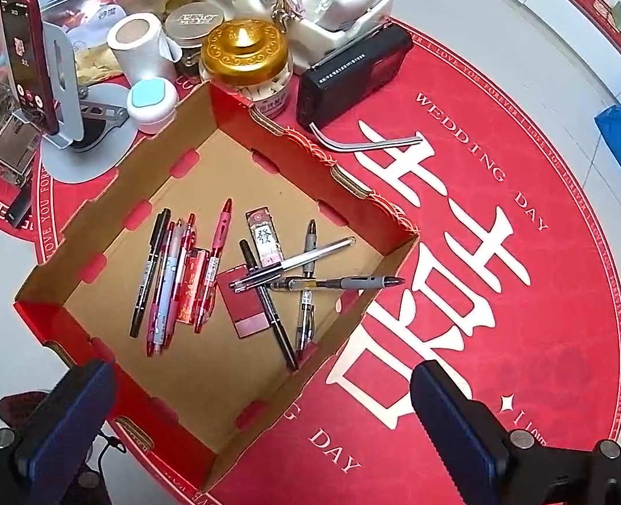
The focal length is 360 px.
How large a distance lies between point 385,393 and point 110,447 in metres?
0.74

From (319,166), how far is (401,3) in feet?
3.75

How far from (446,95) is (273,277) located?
34.6cm

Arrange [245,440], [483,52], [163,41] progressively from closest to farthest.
[245,440], [163,41], [483,52]

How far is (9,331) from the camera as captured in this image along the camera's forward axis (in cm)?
70.0

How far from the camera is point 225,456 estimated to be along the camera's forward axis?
287 millimetres

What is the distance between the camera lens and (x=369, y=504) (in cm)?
32.6

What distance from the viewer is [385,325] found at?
0.37 m

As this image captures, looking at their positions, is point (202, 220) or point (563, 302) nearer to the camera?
point (202, 220)

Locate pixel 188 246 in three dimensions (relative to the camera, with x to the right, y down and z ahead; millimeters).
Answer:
(-123, -7, 348)

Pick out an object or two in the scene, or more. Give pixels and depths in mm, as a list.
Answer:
- bent metal strip [370, 147]: 405 mm
- mat [521, 327]: 386 mm

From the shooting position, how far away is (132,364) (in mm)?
328

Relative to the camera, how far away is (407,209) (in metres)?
0.40

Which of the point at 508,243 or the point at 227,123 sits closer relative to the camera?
the point at 227,123

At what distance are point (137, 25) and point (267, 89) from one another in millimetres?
171

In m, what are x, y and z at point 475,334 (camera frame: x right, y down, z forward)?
(0.193, 0.092, 0.378)

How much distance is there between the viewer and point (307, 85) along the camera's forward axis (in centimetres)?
32.8

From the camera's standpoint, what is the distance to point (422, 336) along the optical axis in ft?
1.22
